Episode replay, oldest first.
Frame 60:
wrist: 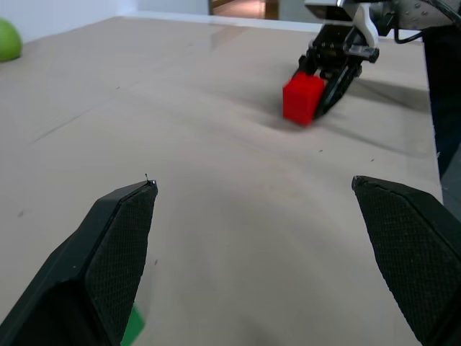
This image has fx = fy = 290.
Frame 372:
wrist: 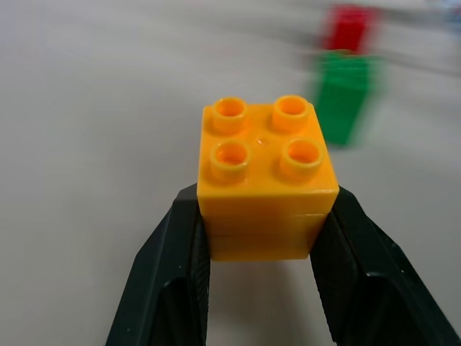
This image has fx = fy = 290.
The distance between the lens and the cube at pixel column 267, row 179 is 7 cm.
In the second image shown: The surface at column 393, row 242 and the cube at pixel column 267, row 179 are 3 cm apart.
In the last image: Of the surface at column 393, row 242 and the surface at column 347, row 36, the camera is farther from the surface at column 347, row 36.
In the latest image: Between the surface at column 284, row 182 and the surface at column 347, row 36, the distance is 18 cm.
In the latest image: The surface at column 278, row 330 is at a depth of 8 cm.
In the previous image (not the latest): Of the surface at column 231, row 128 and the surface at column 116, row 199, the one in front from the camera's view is the surface at column 116, row 199.
